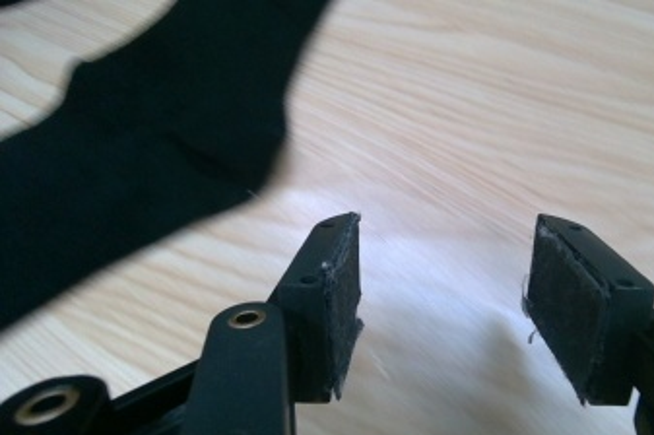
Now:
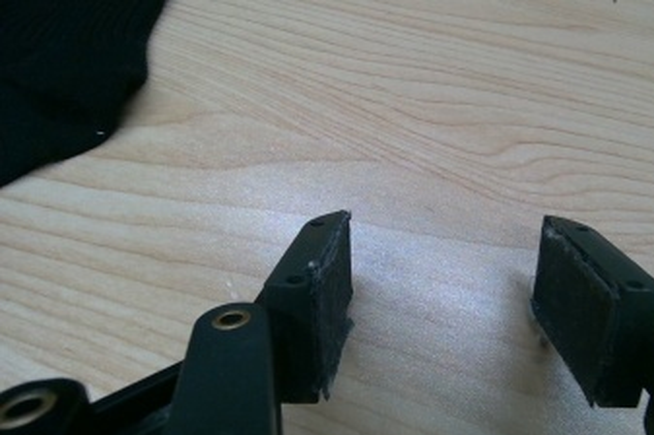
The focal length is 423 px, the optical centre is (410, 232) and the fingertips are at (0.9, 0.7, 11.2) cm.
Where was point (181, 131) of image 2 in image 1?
[321, 193]
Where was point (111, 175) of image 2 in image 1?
[256, 233]
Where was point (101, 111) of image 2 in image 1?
[252, 171]
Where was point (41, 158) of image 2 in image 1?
[198, 212]
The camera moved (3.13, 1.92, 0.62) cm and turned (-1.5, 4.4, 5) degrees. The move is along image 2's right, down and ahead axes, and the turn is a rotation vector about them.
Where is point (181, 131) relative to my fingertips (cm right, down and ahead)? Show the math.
Same point in image 1: (321, 193)
Lens distortion: small
With the camera's turn undone = (321, 193) rotated by (1.5, -4.4, -5) degrees = (283, 190)
Shift in x = 283 − 181 = 102 px
Pixels from centre = 283 − 410 = -127 px
Depth = (focal length × move right − pixels from centre × move ahead) ÷ shift = (423 × 3.13 − (-127) × 0.62) ÷ 102 = (1323.99 − (-78.74)) ÷ 102 = 1402.73 ÷ 102 = 13.8 cm
Right of the camera = (x − centre x) × depth ÷ focal length = (181 − 410) × 13.8 ÷ 423 = -7.5 cm
Down from the camera = (y − centre y) × depth ÷ focal length = (131 − 232) × 13.8 ÷ 423 = -3.3 cm
From the fingertips = (right, down, depth) − fingertips = (-7.5, -3.3, 13.8) − (0.9, 0.7, 11.2) = (-8.4, -4.0, 2.6) cm
Between the fingers? no
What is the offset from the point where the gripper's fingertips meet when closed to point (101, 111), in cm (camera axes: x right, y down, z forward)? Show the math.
Same point in image 1: (252, 171)
Lens distortion: small
With the camera's turn undone = (252, 171) rotated by (1.5, -4.4, -5) degrees = (208, 173)
Shift in x = 208 − 101 = 107 px
Pixels from centre = 208 − 410 = -202 px
Depth = (focal length × move right − pixels from centre × move ahead) ÷ shift = (423 × 3.13 − (-202) × 0.62) ÷ 107 = (1323.99 − (-125.24)) ÷ 107 = 1449.23 ÷ 107 = 13.5 cm
Right of the camera = (x − centre x) × depth ÷ focal length = (101 − 410) × 13.5 ÷ 423 = -9.9 cm
Down from the camera = (y − centre y) × depth ÷ focal length = (111 − 232) × 13.5 ÷ 423 = -3.9 cm
From the fingertips = (right, down, depth) − fingertips = (-9.9, -3.9, 13.5) − (0.9, 0.7, 11.2) = (-10.8, -4.6, 2.3) cm
Between the fingers? no
